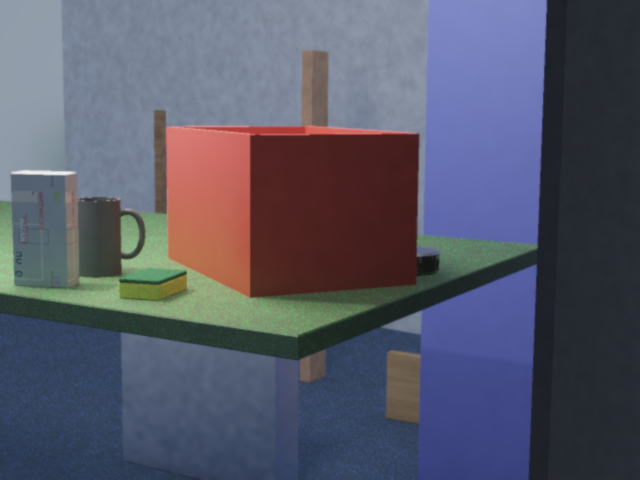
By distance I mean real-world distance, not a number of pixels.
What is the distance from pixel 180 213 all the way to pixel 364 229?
35.3cm

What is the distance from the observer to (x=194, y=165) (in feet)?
5.157

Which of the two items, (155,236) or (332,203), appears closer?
(332,203)

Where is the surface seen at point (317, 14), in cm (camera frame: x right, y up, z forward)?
(-1.3, 112.9, 511.9)

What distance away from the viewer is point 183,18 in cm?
574.9

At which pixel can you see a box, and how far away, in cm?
(45, 229), 143.6 cm

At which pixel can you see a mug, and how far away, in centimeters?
(104, 236), 152.3 centimeters

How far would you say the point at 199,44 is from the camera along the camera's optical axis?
5687mm

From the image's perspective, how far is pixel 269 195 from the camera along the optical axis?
1377 millimetres

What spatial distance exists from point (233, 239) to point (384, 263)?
0.719 ft

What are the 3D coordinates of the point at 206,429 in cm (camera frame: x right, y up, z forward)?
(-33.0, -55.1, 297.1)

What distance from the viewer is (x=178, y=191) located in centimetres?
165.3

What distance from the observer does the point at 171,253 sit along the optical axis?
170.5cm

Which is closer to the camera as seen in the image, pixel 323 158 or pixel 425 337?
pixel 323 158

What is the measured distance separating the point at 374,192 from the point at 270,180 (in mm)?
160

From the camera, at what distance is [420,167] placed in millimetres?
4807

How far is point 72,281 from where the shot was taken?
1456 mm

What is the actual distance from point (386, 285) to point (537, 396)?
48.1 centimetres

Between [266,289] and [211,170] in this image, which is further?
[211,170]
